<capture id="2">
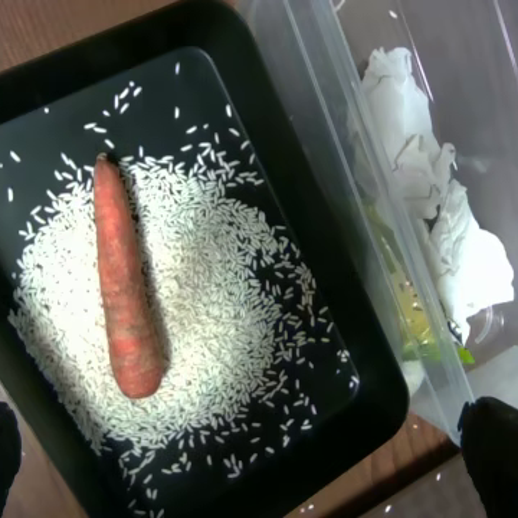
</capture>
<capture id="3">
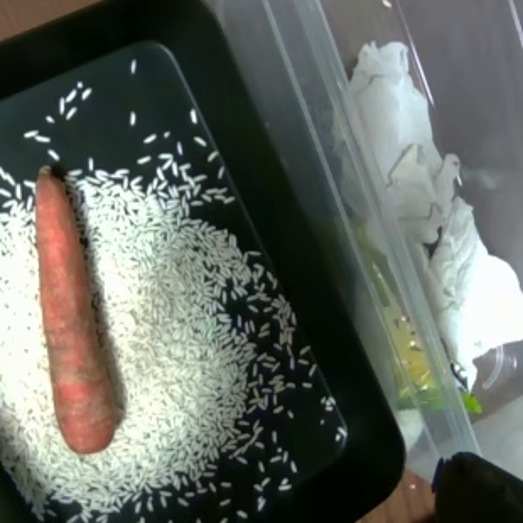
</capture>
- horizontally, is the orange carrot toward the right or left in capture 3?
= left
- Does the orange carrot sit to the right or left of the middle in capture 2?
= left
